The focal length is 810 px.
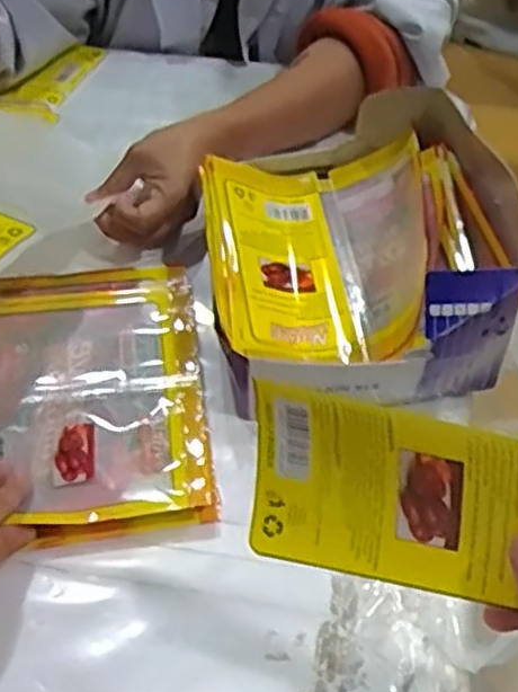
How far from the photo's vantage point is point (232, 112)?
64.4 centimetres

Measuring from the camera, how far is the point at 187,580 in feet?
1.546

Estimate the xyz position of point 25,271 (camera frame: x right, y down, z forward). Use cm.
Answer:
(-17.6, -5.6, 61.5)

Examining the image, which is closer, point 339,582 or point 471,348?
point 339,582

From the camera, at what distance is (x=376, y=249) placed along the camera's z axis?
1.936 ft

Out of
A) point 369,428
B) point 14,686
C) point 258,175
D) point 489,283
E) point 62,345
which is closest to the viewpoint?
point 369,428

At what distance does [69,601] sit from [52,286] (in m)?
0.237

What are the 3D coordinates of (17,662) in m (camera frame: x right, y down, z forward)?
(-0.133, 0.174, 0.443)

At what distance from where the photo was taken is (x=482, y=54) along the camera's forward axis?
2.003 metres

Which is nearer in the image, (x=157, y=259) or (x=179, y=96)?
(x=157, y=259)

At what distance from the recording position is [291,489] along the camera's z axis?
1.161 feet

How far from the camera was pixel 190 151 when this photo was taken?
62.6 cm

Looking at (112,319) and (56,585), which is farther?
(112,319)

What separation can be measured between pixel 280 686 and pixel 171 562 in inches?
3.81

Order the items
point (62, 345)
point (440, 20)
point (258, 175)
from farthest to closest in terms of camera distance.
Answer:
1. point (440, 20)
2. point (258, 175)
3. point (62, 345)

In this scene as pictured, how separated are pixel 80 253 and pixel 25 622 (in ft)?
0.956

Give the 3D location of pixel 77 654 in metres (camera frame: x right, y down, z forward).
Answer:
(-0.101, 0.171, 0.446)

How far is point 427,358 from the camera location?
0.499m

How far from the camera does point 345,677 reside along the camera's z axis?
433 mm

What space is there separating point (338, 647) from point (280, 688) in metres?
0.039

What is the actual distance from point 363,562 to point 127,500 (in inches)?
7.45

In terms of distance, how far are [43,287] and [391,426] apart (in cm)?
35.8

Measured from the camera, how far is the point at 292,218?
611 mm
